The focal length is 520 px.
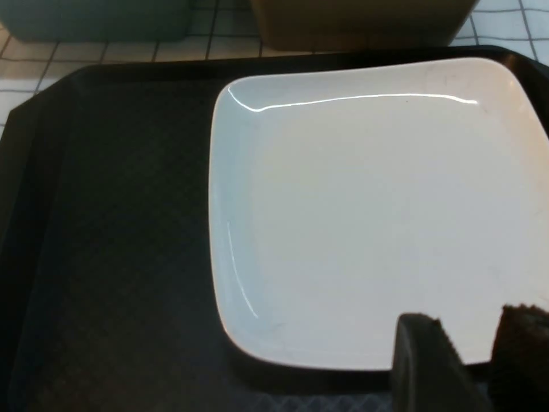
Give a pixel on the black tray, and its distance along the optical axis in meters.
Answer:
(98, 241), 0.368 meters

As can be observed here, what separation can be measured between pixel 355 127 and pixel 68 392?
28.1 cm

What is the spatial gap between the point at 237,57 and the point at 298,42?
59 mm

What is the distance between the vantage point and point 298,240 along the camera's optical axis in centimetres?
36.3

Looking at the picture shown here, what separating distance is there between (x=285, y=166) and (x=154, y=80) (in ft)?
0.497

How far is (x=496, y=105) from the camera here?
41.9 cm

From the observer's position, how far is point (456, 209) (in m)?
0.374

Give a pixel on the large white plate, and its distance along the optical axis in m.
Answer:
(384, 212), 0.375 m

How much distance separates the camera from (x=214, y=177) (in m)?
0.386

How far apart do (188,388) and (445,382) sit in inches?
9.72

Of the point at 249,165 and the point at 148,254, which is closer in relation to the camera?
the point at 148,254

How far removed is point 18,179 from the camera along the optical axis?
36.8cm

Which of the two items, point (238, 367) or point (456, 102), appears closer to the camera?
point (238, 367)

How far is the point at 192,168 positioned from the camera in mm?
405

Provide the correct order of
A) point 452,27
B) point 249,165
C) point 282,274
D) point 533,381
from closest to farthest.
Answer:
point 533,381 → point 282,274 → point 249,165 → point 452,27

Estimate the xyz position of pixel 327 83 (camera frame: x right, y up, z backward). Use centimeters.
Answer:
(4.4, 10.1, -43.1)

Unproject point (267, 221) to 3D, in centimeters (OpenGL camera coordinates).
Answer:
(-0.5, -1.1, -37.4)

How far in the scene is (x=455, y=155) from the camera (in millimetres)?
403

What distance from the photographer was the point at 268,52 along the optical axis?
0.485 meters
